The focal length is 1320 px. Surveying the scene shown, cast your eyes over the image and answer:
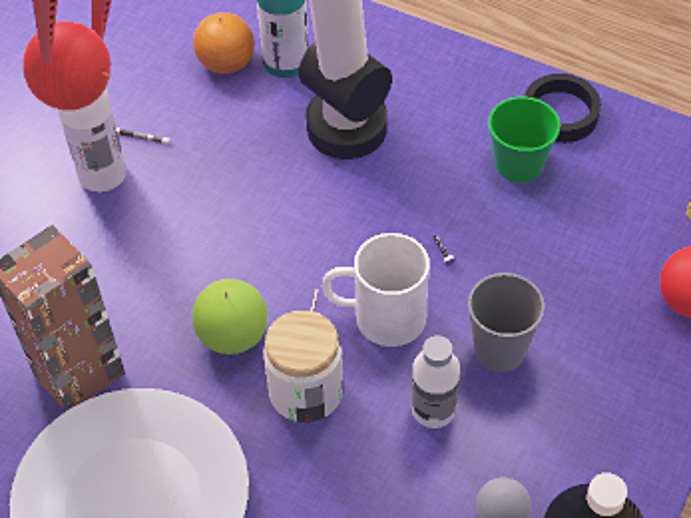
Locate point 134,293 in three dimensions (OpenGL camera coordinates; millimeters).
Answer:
(-245, -41, -1541)

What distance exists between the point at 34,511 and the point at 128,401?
0.496 feet

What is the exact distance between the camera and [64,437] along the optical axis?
1416mm

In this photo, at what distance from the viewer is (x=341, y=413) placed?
1443 mm

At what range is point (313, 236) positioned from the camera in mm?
1584

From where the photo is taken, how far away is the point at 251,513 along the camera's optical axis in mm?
1377

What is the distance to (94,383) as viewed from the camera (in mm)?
1446

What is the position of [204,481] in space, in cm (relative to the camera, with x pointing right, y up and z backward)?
(-14.9, -23.4, -139.3)

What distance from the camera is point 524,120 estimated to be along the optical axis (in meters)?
1.626

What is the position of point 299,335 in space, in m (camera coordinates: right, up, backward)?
(-0.048, -0.080, -1.374)

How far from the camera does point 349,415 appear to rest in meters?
1.441

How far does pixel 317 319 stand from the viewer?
1385 millimetres

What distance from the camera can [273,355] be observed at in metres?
1.360
